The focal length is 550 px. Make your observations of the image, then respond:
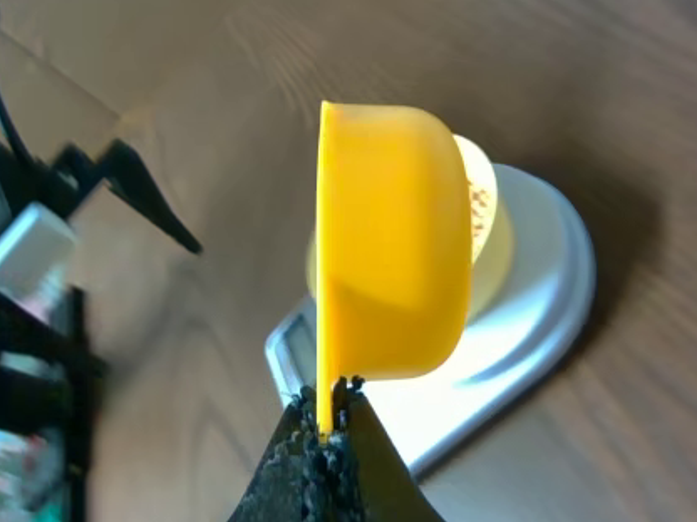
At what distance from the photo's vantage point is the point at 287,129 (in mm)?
589

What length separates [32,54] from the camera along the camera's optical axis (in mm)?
855

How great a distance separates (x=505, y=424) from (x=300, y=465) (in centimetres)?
24.9

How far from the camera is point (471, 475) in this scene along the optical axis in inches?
11.60

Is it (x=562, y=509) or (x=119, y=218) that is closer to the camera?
(x=562, y=509)

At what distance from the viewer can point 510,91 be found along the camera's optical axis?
40.8 cm

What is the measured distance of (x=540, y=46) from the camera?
410mm

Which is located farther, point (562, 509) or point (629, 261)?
point (629, 261)

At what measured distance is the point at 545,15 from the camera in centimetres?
42.3

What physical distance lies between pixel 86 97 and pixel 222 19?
0.912 ft

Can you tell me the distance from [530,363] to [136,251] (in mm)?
548

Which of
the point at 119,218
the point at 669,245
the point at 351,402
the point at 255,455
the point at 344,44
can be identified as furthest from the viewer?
the point at 119,218

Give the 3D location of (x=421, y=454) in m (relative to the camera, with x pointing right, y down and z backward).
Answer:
(0.038, 0.103, -0.295)

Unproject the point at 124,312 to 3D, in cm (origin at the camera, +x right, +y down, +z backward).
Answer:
(-26.6, 6.1, -63.0)

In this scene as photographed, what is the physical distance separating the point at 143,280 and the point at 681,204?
0.55 m

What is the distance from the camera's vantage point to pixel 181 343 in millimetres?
523

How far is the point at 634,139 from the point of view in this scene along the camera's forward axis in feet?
1.07

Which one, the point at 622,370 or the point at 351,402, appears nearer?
the point at 351,402

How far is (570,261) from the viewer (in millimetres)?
280

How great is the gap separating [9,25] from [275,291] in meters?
0.72

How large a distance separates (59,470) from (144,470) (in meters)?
0.11

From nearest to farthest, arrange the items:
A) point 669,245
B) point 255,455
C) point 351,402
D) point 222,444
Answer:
1. point 351,402
2. point 669,245
3. point 255,455
4. point 222,444

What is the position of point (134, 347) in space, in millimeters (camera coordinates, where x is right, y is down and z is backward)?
(-231, 93, -575)
